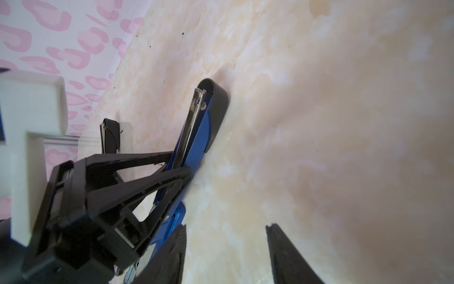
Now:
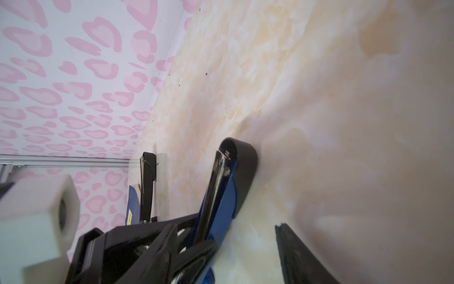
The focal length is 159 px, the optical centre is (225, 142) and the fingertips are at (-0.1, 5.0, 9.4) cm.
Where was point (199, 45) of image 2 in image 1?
[175, 5]
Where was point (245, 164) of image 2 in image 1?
[219, 102]
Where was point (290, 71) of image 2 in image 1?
[261, 29]
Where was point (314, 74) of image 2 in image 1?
[278, 30]
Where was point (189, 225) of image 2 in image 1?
[165, 160]
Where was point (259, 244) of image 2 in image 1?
[231, 170]
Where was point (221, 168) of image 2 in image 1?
[198, 105]
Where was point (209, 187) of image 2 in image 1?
[185, 127]
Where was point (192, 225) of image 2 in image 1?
[168, 160]
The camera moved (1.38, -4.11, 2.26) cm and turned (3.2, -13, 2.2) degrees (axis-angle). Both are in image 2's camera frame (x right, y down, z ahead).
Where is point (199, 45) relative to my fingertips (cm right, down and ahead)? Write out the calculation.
Match in image 1: (175, 5)
Lens distortion: small, but non-square pixels can throw off triangulation
Depth by eye ≈ 24.3 cm
Right of the camera ≈ -4.0 cm
Down from the camera ≈ -13.9 cm
Offset = (right, down, depth) - fingertips = (-4.0, -13.9, 24.3) - (-0.1, 5.0, 9.4) = (-3.9, -18.9, 14.9) cm
Is that point where the fingertips would close? no
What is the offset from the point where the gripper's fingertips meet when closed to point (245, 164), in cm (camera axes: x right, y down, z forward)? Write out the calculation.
Match in image 1: (219, 102)
Lens distortion: small, but non-square pixels can throw off triangulation
Depth by eye ≈ 12.1 cm
Right of the camera = (x - centre x) × depth / focal length = (245 - 225) × 12.1 / 159 = 1.5 cm
Down from the camera = (y - centre y) × depth / focal length = (164 - 142) × 12.1 / 159 = 1.7 cm
Offset = (right, down, depth) - fingertips = (1.5, 1.7, 12.1) - (-0.1, 5.0, 9.4) = (1.6, -3.3, 2.7) cm
Is that point where the fingertips would close? no
